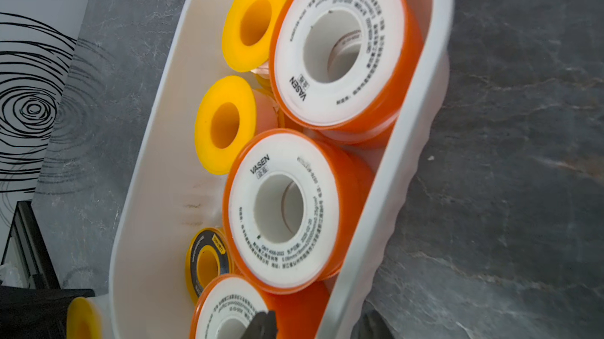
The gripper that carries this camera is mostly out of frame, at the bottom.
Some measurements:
Q: lateral offset of the seated yellow spool at pixel [237, 110] from the end effector's fingertips.
Around 50 mm to the left.
Under 50 mm from my fingertips to the orange spool at pixel [348, 3]? Return a boolean.
False
Along the gripper's pointing direction, would the seated yellow spool at pixel [237, 110] lie beyond a 70 mm advance? Return a boolean.
True
Which direction, up or down in its own view, must the hand go to point right at the seated yellow spool at pixel [237, 110]?
It has to go up to point at the seated yellow spool at pixel [237, 110].
